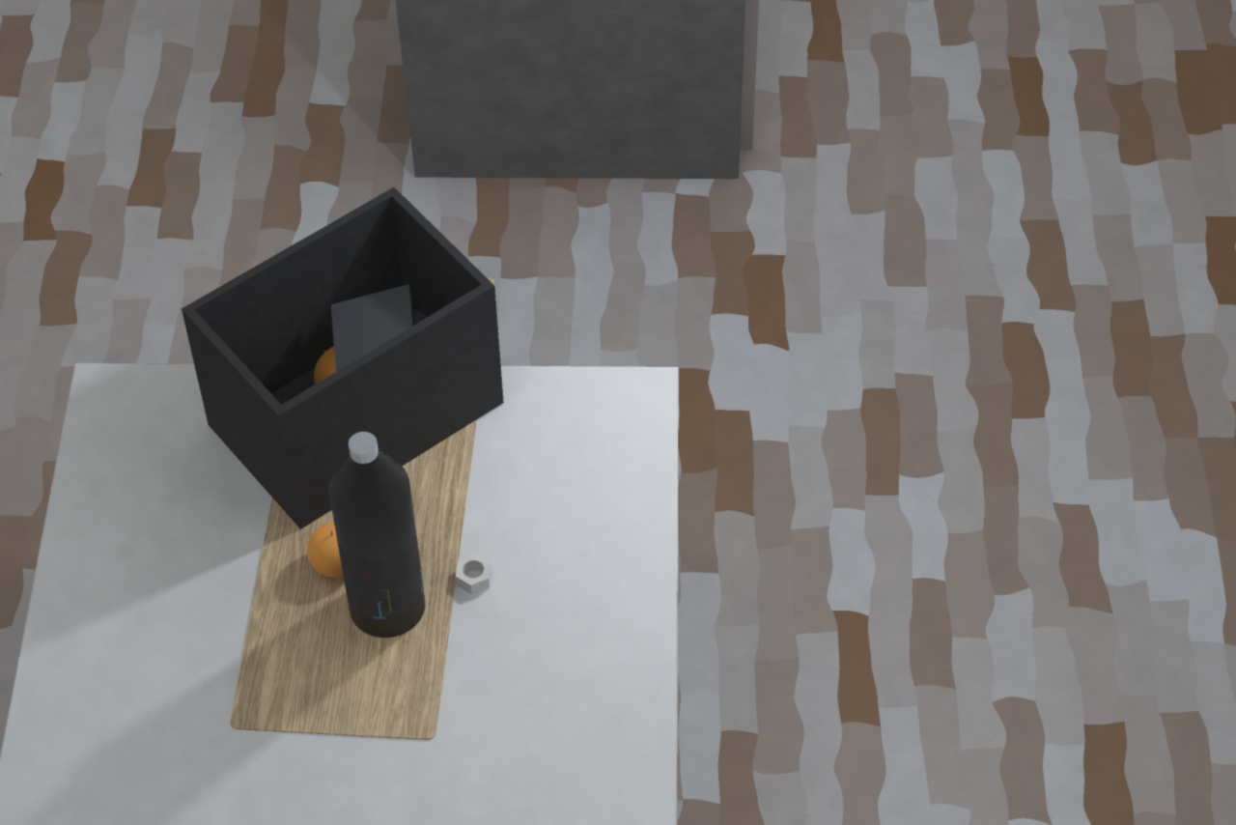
Please identify which of the bottle near column 377, row 540 and the spot at pixel column 984, row 532 is nearest the camera.
Answer:
bottle near column 377, row 540
Please identify which of the spot at pixel column 465, row 241 and the nut near column 471, row 565 is nearest the camera.
Answer:
nut near column 471, row 565
Please tell me the depth of the tile near column 370, row 323 as seen from the camera. Give it in feet.
Answer:
10
Camera-to-spot at pixel column 218, row 411 range, in feet?
Answer:
10
What is the depth value of the spot at pixel column 361, row 298, in feet?
Answer:
10
